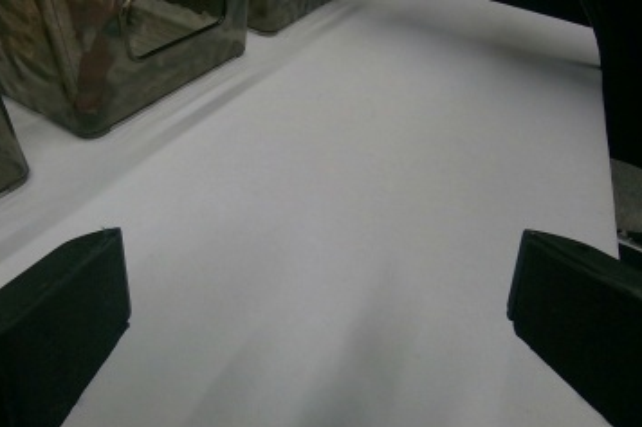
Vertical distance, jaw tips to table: 2.1 inches.
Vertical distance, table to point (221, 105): 0.0 inches.
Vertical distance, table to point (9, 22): 2.1 inches.
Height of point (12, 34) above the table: 1.9 inches.
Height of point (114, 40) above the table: 1.9 inches.
